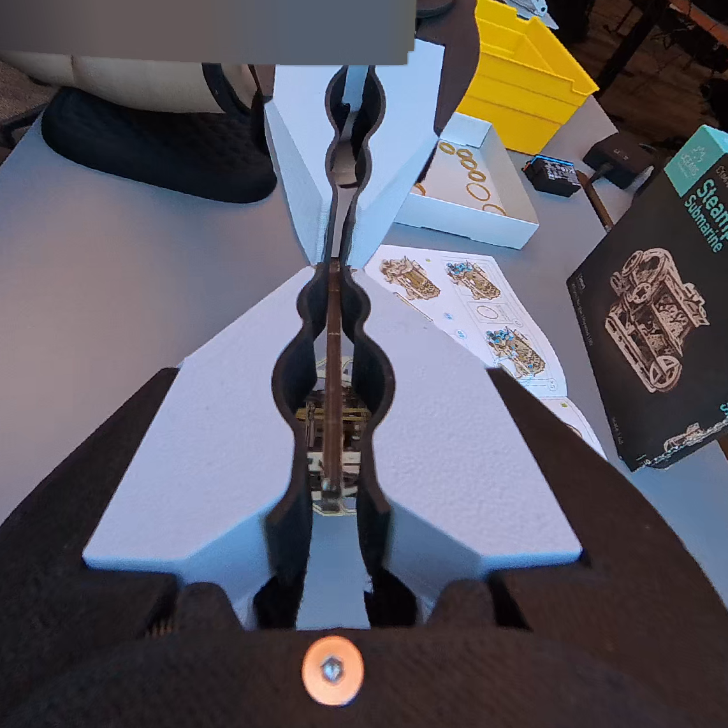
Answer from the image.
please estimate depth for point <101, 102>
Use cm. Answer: 38
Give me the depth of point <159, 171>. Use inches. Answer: 15
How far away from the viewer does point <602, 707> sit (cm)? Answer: 5
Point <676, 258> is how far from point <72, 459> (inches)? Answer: 16
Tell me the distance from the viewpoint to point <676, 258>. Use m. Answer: 0.37
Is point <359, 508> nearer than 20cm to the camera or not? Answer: Yep.
